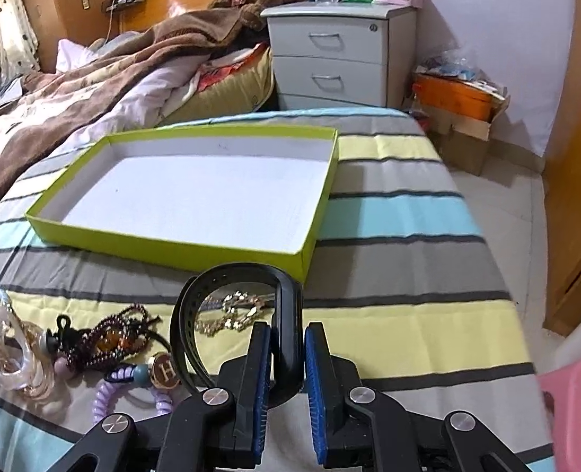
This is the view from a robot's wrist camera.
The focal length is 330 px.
(1) What's the camera depth reading for pixel (92, 262)? Give it in mm.
Solution: Roughly 234 mm
(2) Using depth, how far is pixel (256, 17) from pixel (19, 169)? Give it in mm.
Solution: Roughly 850 mm
(3) Tell me the distance between the camera and pixel (28, 81). Give it in mm.
Solution: Roughly 1427 mm
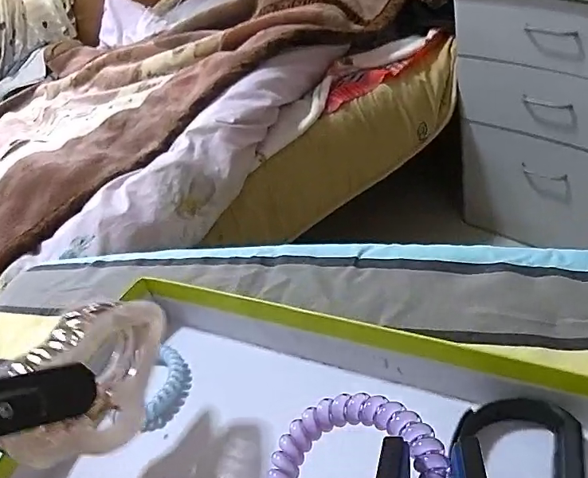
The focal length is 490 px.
(4) What's the camera depth reading for pixel (283, 232)? Give it in mm.
Solution: Roughly 797 mm
(5) Using depth, how far is pixel (99, 327) from pixel (264, 63)? Give it in mm.
Solution: Roughly 685 mm
(6) Tell me the distance between the camera and pixel (297, 324). Give it in mm.
Solution: Roughly 233 mm
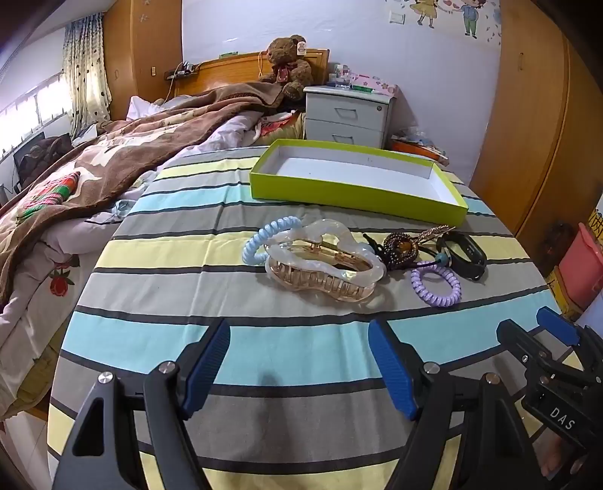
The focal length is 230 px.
(7) What's the camera depth reading for pixel (305, 92)? Give it in mm.
Solution: Roughly 916 mm
(8) Using depth, how far is pixel (248, 129) from pixel (305, 92)? Give it in mm.
Solution: Roughly 384 mm
(9) Tell me the distance between the camera and pixel (205, 91). Give it in mm.
Solution: Roughly 1416 mm
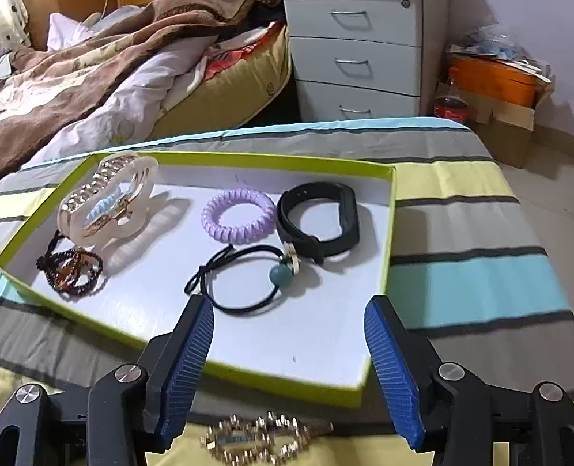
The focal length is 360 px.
(10) What's the camera depth reading for pixel (419, 348)? Give it in mm.
Solution: Roughly 87 mm
(11) Using depth, how far is pixel (419, 348) from pixel (339, 311)? Give it in mm.
Solution: Roughly 105 mm
(12) Tell me the distance between the camera and pixel (175, 173). Give it in mm.
Solution: Roughly 288 mm
